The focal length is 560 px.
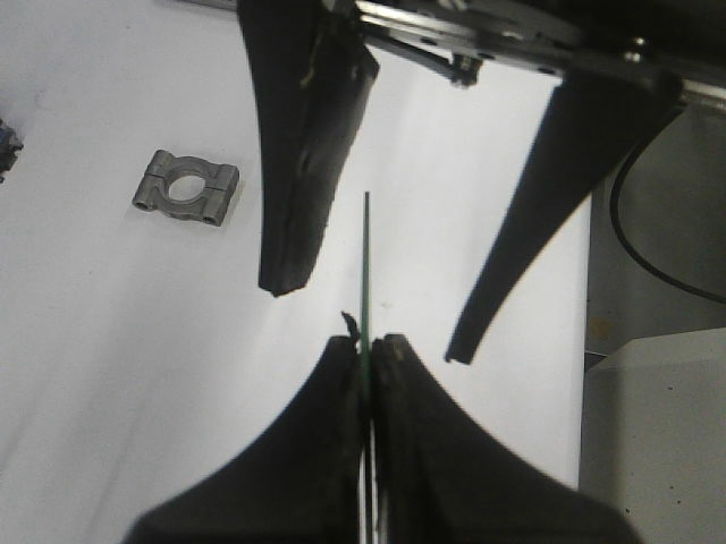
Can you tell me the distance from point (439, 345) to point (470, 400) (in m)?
0.034

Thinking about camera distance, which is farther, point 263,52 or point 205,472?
point 205,472

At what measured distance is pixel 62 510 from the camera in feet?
0.888

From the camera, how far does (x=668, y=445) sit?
0.665 m

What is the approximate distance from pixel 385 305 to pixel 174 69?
0.732ft

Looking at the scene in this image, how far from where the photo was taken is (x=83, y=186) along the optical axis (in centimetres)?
34.6

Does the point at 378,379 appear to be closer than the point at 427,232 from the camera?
Yes

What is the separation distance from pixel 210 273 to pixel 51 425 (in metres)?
0.110

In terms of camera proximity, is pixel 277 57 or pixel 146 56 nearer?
pixel 277 57

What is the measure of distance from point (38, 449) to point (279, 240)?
22.7cm

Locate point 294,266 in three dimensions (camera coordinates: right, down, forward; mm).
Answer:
(-18, 5, 146)

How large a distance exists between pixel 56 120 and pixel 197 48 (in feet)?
0.349

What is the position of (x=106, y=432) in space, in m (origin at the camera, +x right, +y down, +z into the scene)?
(-0.131, 0.093, 0.287)

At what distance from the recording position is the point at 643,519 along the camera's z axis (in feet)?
2.164

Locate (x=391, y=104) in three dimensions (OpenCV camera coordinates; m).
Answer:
(0.019, -0.100, 0.386)

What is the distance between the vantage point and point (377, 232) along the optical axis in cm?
34.3

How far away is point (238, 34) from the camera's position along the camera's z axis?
0.408 metres

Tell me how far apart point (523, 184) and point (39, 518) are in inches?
11.04

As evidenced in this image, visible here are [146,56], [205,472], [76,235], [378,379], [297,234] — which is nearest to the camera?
[378,379]

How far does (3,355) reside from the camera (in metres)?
0.300

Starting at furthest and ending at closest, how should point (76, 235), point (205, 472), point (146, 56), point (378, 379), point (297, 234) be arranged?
1. point (146, 56)
2. point (76, 235)
3. point (205, 472)
4. point (297, 234)
5. point (378, 379)

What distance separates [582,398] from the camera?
304 mm

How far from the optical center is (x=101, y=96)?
376mm
